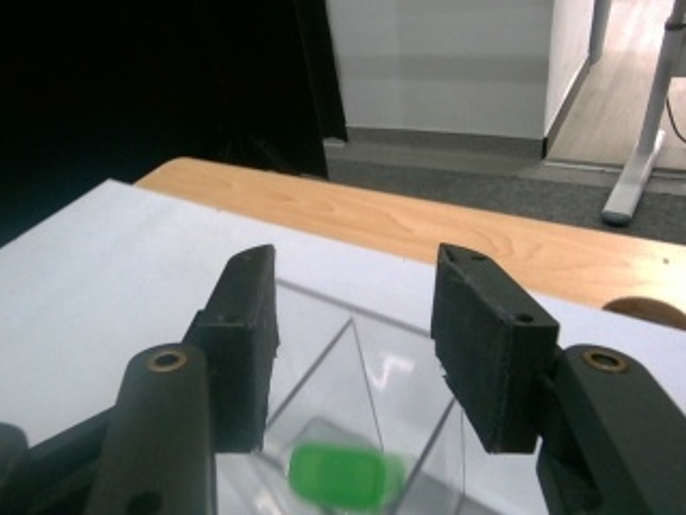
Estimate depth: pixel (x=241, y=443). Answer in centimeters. 8.0 centimeters.
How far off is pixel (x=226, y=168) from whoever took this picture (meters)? 0.532 meters.
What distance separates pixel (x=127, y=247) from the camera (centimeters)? 40.6 centimeters.
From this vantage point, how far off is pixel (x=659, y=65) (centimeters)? 125.2 centimeters.
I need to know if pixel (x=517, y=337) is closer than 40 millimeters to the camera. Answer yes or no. No.
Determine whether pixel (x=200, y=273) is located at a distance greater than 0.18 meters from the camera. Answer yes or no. Yes.
